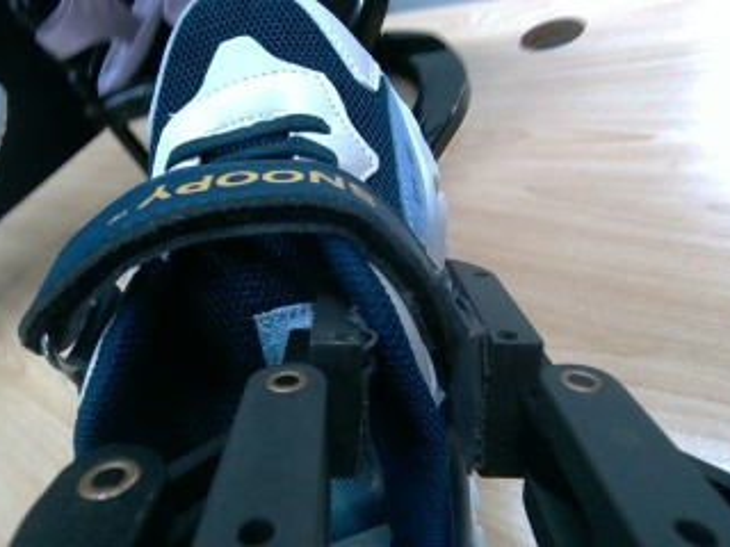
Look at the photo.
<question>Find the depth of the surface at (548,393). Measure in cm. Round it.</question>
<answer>7cm</answer>
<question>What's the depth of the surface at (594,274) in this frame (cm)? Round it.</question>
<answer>24cm</answer>
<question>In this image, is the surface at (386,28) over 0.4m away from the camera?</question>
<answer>yep</answer>
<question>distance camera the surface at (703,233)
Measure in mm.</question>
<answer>233mm</answer>
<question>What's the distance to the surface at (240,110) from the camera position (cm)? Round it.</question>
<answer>12cm</answer>
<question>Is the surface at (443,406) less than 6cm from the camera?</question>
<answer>nope</answer>
